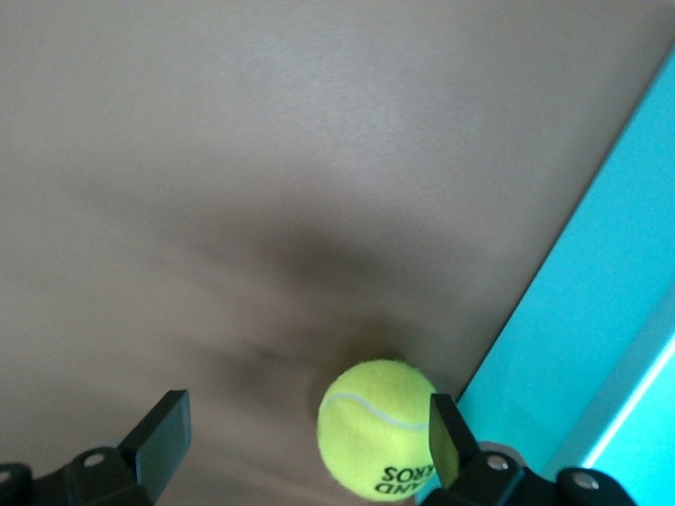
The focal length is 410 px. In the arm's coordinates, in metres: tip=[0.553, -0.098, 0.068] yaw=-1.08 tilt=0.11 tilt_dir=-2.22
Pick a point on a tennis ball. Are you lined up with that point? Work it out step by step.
Tennis ball: at (373, 411)
Where the gripper would land: (314, 333)
Offset right in the image ~ 0.027 m
Offset up in the image ~ -0.015 m
Image right, in the arm's axes = (cos(yaw), sin(yaw)) = (cos(-1.08), sin(-1.08)) = (0.471, -0.882)
Image up, in the arm's axes = (-sin(yaw), cos(yaw)) = (0.882, 0.471)
Move = offset right * image right + offset up * image up = 0.027 * (0.471, -0.882) + (-0.015) * (0.882, 0.471) = (-0.001, -0.031) m
Goal = tip + move = (0.553, -0.098) + (-0.001, -0.031) = (0.552, -0.129) m
Distance to move = sqrt((-0.001)**2 + (-0.031)**2) = 0.031 m
Lined up (within 0.02 m)? 0.031 >= 0.02, so no
